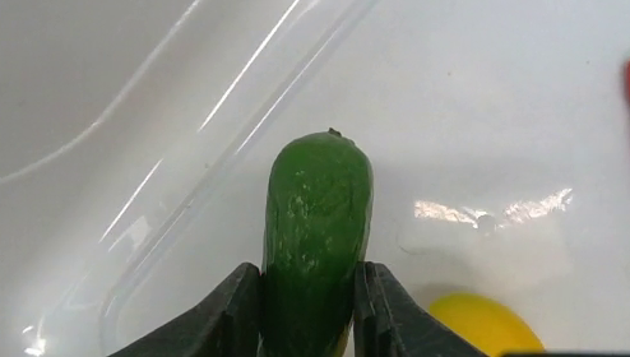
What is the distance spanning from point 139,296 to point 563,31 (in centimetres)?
21.3

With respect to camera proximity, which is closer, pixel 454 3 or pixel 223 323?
pixel 223 323

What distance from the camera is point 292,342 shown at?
0.136 m

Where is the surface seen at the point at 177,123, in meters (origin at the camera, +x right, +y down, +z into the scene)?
(-0.059, -0.024, 0.246)

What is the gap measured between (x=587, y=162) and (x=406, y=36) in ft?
0.302

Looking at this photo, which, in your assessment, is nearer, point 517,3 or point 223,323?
point 223,323

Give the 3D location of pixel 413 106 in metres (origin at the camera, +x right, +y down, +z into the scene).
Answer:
(0.042, -0.030, 0.234)

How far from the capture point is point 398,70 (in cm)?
23.5

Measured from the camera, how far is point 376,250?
233mm

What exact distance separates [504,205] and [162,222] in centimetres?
14.7

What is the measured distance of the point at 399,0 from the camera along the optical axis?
23.6cm

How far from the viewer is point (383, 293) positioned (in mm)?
113

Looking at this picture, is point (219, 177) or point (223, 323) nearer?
point (223, 323)

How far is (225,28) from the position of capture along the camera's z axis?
24.5cm

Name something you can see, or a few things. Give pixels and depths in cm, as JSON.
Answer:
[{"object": "green vegetable", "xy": [314, 218], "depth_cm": 13.7}]

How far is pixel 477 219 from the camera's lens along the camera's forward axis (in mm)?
229

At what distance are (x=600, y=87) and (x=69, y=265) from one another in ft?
0.790

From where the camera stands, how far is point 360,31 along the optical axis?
238mm
